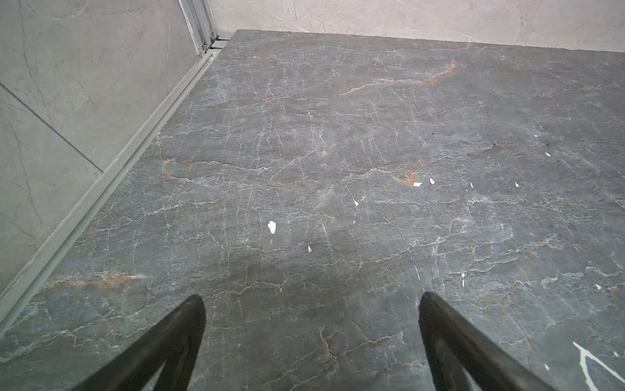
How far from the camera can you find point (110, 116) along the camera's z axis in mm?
268

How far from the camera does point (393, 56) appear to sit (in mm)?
328

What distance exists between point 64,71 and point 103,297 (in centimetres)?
22.2

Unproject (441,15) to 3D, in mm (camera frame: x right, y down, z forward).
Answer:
(202, -251, 339)

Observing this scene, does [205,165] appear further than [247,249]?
Yes

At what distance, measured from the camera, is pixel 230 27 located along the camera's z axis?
1.329 ft

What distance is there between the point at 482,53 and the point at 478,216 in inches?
11.49

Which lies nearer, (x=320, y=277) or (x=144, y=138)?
(x=320, y=277)

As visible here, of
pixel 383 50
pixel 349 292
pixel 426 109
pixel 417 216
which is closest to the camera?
pixel 349 292

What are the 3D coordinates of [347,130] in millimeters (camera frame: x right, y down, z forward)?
(38, -58, 234)

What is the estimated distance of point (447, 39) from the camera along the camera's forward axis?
1.167ft

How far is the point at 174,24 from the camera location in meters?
0.339

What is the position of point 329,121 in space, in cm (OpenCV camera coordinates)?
(2.0, -6.9, 24.3)

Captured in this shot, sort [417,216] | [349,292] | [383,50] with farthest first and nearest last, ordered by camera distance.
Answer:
[383,50], [417,216], [349,292]

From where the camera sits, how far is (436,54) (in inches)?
12.98

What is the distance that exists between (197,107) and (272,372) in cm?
26.6

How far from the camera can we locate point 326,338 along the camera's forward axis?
0.131 m

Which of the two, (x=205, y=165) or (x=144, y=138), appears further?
(x=144, y=138)

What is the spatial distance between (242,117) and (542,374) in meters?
0.299

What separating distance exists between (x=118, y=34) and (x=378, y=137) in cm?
33.3

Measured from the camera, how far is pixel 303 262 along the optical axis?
15.7 cm

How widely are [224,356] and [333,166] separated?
15.3 cm

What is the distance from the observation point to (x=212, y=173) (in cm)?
20.4
